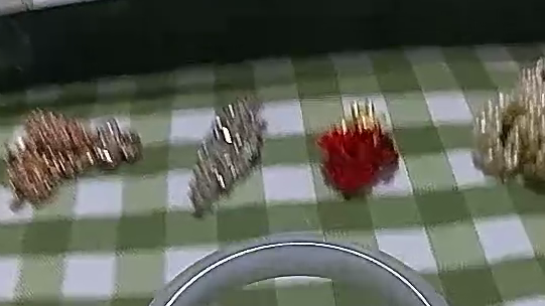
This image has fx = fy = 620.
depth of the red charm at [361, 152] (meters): 0.18
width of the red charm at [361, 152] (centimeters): 2
